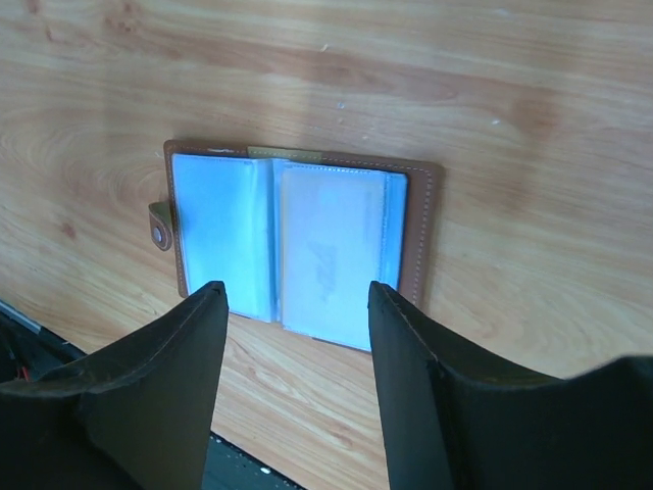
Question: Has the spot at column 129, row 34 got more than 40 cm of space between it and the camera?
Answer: No.

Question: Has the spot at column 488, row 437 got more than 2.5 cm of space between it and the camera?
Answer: Yes.

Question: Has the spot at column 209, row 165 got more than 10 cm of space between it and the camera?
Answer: Yes.

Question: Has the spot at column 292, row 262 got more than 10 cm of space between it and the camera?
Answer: Yes.

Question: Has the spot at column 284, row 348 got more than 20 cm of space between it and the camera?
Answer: Yes.

